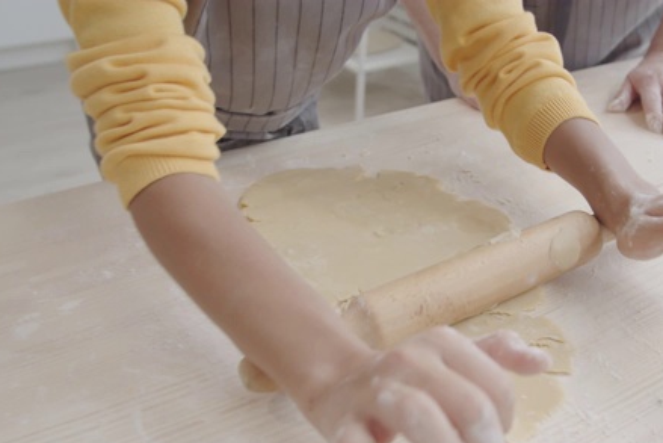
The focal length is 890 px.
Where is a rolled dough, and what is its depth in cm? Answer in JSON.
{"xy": [399, 244], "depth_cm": 80.8}
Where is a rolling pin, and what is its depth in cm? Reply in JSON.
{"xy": [462, 285], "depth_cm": 71.9}
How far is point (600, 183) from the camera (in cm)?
82.3
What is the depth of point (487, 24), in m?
0.88
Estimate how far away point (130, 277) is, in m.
0.76
